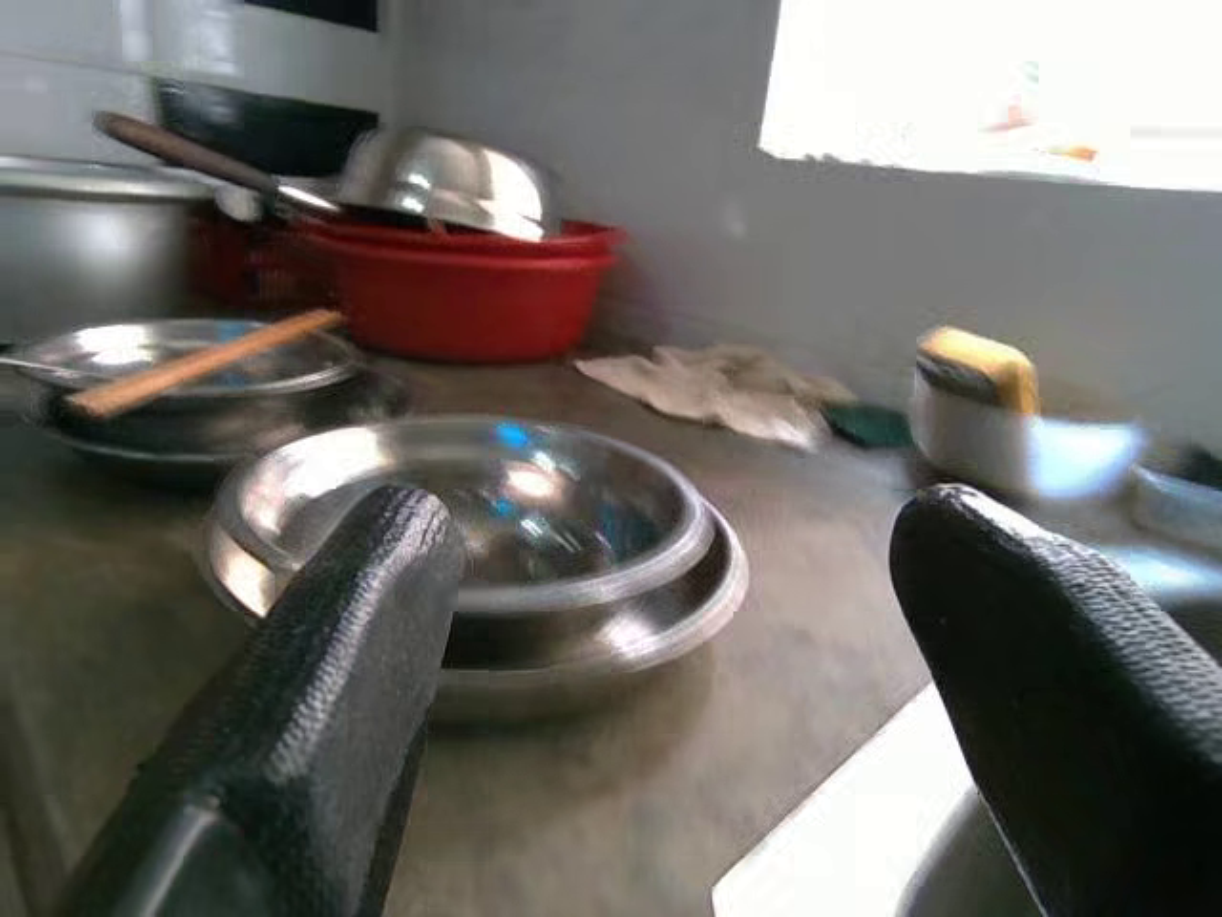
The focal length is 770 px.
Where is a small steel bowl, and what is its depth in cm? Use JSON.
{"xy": [451, 180], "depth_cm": 64.2}
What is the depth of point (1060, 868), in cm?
6.9
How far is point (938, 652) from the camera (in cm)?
9.1
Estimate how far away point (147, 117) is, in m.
0.873
